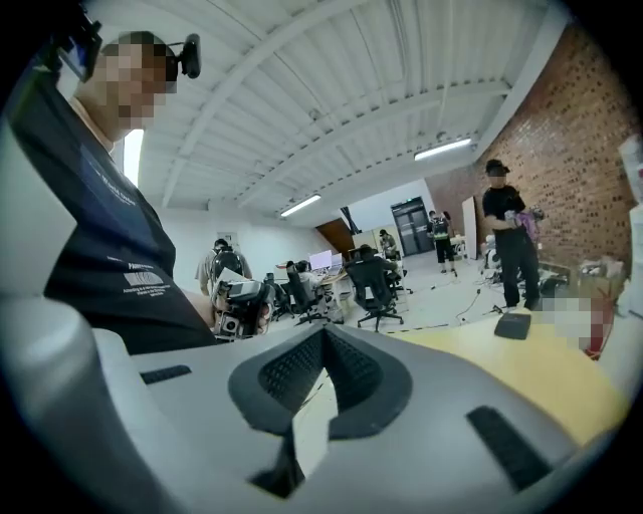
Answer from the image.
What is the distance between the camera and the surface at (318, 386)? Approx. 116.2 cm
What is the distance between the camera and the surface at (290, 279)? Approx. 242.8 cm
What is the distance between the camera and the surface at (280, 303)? Approx. 337.3 cm
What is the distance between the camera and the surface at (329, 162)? Approx. 280.3 cm
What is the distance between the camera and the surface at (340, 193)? Approx. 419.4 cm
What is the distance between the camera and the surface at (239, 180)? Approx. 257.3 cm
